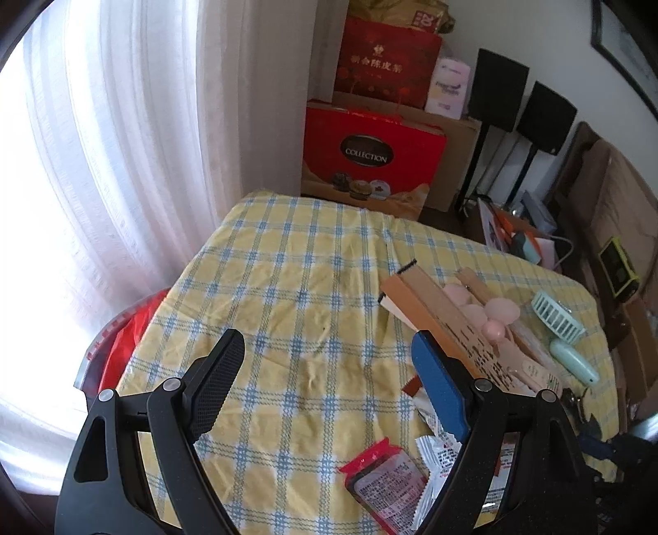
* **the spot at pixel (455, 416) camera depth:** 6.6 cm
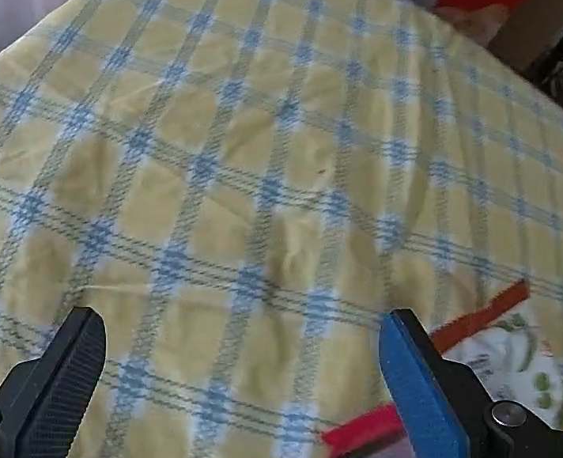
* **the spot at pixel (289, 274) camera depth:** 18.3 cm
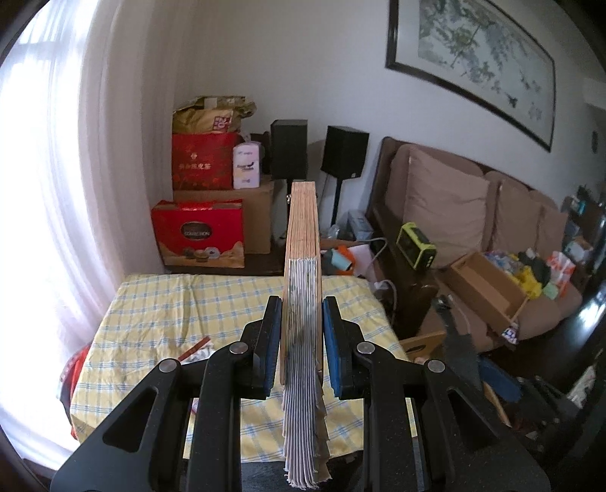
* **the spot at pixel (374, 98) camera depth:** 95.5 cm
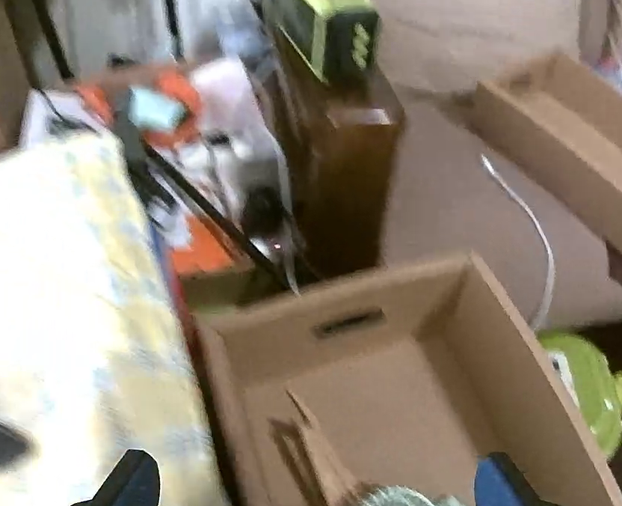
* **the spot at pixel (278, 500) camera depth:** 34.2 cm
